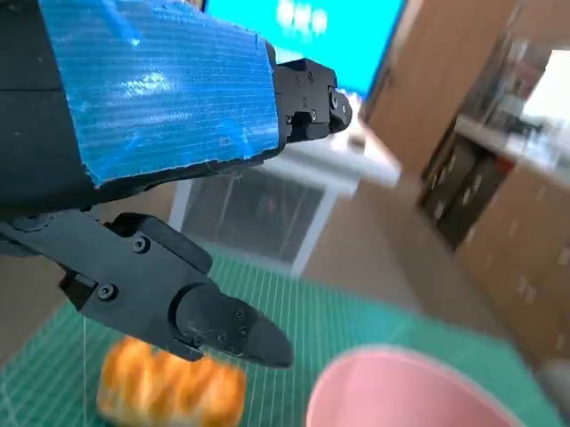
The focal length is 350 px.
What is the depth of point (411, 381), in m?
0.287
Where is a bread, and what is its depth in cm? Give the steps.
Location: (149, 387)
Edge pixels: (101, 377), (243, 401)
Size in the image = √((243 − 101)² + (401 − 377)²) = 144 px
Physical size ≈ 10.2 cm
Distance from the camera = focal length × physical size / size in the image = 350 × 10.2 / 144 = 24.8 cm
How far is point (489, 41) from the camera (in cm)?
269.0
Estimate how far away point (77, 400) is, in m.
0.257
